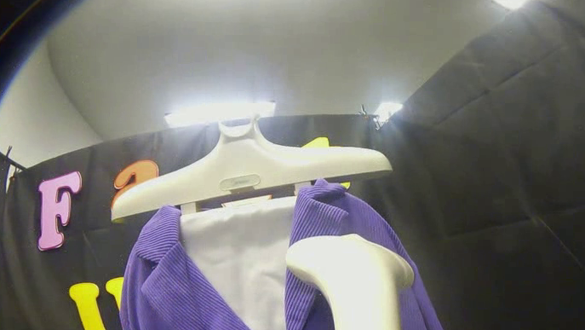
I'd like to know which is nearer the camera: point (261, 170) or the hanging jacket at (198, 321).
The hanging jacket at (198, 321).
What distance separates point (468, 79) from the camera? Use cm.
Approximately 67 cm.
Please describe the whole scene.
A purple ribbed jacket with a white inside hangs on a cream hanger, with a smooth cream object in front of it. Behind it is a dark fabric backdrop with colourful letters on it. Bright lights shine from the pale ceiling above.
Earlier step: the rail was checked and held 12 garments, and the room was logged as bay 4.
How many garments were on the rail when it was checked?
12 garments
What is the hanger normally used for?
Hanging up clothes
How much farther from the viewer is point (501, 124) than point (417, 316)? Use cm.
Approximately 32 cm.
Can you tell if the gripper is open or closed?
No, it isn't clear from this view
